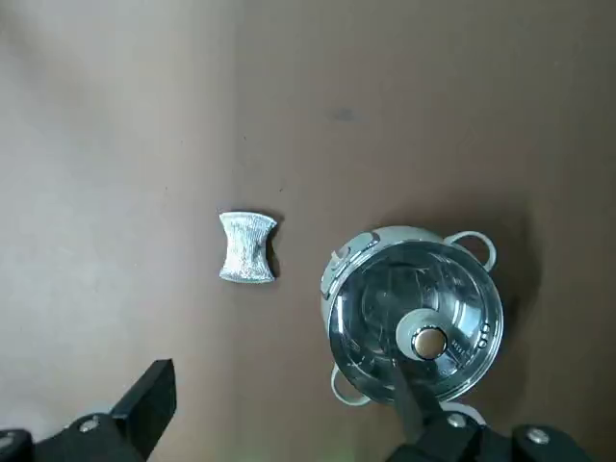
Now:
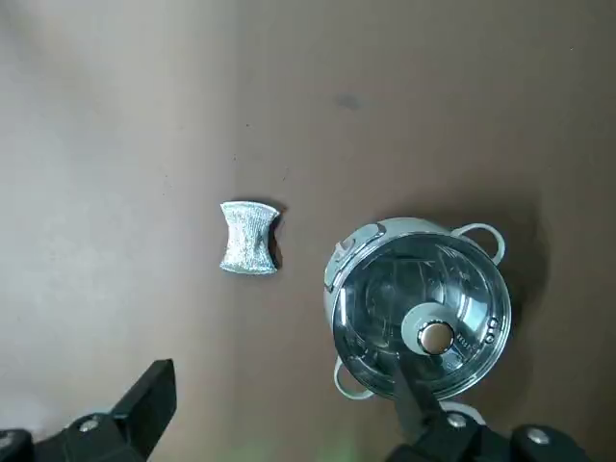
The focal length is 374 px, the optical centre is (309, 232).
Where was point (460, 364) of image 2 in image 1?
[455, 369]
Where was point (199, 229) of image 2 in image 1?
[198, 239]
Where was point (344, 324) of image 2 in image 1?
[340, 331]
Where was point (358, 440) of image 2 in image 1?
[357, 446]
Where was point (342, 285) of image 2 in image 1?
[337, 292]
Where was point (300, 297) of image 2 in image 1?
[298, 305]
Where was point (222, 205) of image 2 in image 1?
[221, 216]
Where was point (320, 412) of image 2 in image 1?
[319, 418]
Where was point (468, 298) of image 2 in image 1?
[462, 304]
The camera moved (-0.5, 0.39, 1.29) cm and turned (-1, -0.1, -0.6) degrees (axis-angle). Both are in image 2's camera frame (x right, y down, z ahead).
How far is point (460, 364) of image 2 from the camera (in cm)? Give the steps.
Same point in image 1: (455, 369)
Lens distortion: small
Without the rotation = (455, 369) rotated by (1, 0.1, 0.6) degrees = (453, 363)
Parallax in x = 453 - 460 = -7 px, too small to triangulate
Depth by eye ~ 52.3 cm
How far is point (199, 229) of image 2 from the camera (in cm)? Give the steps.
Same point in image 1: (198, 239)
Lens distortion: small
Without the rotation = (198, 239) rotated by (1, 0.1, 0.6) degrees = (199, 231)
Parallax in y = 231 - 229 = 2 px, too small to triangulate
Depth by eye ~ 61.5 cm
